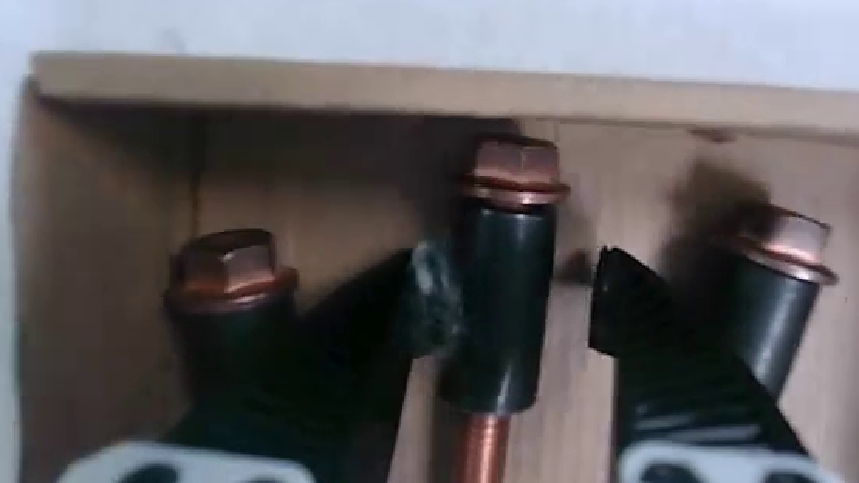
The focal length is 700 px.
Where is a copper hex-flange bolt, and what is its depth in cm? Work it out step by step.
Position in the image: (228, 268)
Edge pixels: (172, 282), (275, 261)
Size in the image = √((275 - 172)² + (282 - 261)²) = 105 px
Real size ≈ 1.8 cm
Distance = focal length · real size / size in the image = 700 · 1.8 / 105 = 12.0 cm
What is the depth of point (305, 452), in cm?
8.2
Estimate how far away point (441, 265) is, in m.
0.120
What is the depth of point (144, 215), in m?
0.112
